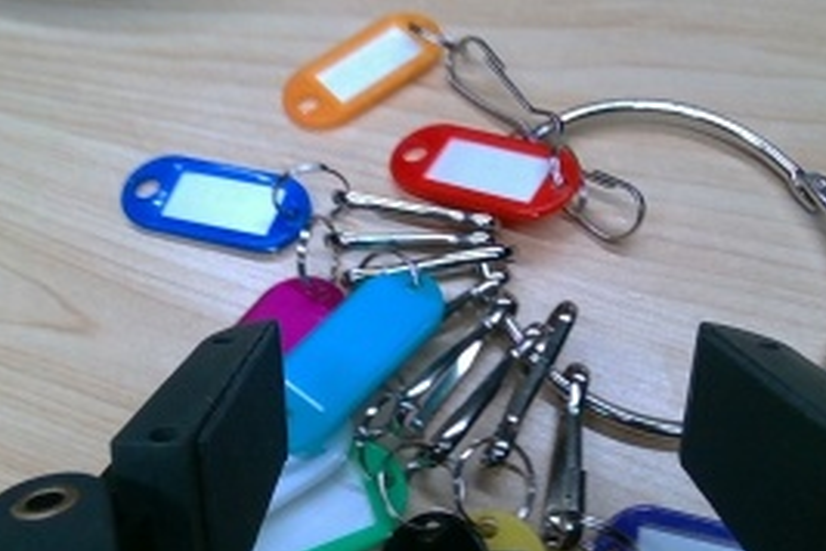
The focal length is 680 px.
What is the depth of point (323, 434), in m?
0.12
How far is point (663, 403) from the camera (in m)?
0.14
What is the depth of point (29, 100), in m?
0.18
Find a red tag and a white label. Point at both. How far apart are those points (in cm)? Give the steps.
Red tag: at (477, 171), depth ≈ 15.6 cm
White label: at (218, 202), depth ≈ 16.0 cm
Gap across the image ≈ 6.2 cm
Depth gap = 16.0 - 15.6 = 0.4 cm
Distance = sqrt(gap across the image^2 + depth gap^2) = sqrt(6.2^2 + 0.4^2) = 6.2 cm
